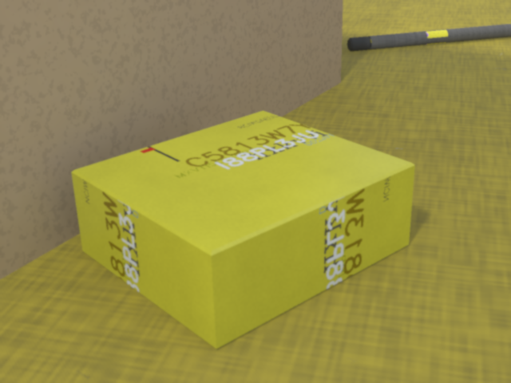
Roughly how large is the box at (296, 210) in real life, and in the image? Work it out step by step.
True size ≈ 10.0 cm
Endpoints: (109, 270), (413, 174)
Apparent size = √((413 − 109)² + (270 − 174)²) = 319 px
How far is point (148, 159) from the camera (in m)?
0.237
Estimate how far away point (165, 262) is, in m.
0.202
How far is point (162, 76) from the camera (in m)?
0.277
